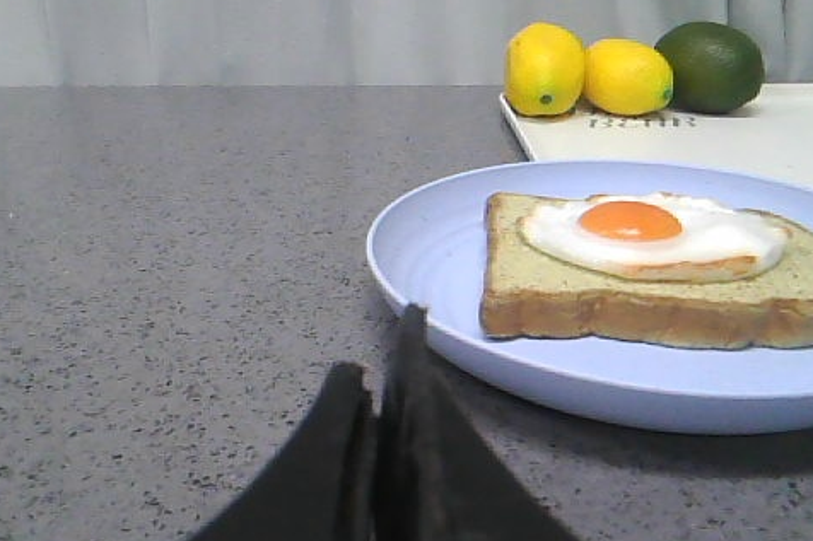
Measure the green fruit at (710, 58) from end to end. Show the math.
True size ≈ 7.2 cm
Edge pixels: (700, 21), (725, 111)
Size in pixels = √((725 - 700)² + (111 - 21)²) = 93 px
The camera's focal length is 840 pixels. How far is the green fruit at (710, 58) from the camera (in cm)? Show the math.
Depth = focal length × true size / size in pixels = 840 × 7.2 / 93 = 65.0 cm
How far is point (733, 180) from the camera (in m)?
0.417
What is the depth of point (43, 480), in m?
0.254
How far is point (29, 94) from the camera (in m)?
0.757
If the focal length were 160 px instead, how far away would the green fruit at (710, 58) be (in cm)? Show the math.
Depth = focal length × true size / size in pixels = 160 × 7.2 / 93 = 12.4 cm
